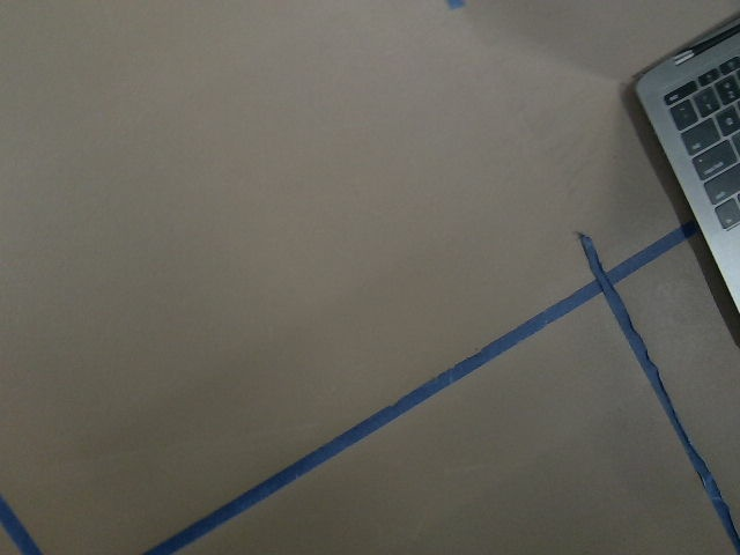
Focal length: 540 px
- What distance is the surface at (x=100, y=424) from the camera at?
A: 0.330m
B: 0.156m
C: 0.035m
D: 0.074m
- A
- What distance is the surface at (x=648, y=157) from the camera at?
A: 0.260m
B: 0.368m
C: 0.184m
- B
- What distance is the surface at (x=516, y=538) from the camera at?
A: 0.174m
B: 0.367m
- B
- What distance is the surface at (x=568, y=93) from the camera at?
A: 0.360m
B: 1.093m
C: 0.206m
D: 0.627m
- A
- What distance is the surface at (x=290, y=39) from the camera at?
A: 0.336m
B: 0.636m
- A
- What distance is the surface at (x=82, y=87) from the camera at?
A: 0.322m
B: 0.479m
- A
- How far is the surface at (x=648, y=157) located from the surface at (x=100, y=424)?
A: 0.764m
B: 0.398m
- B
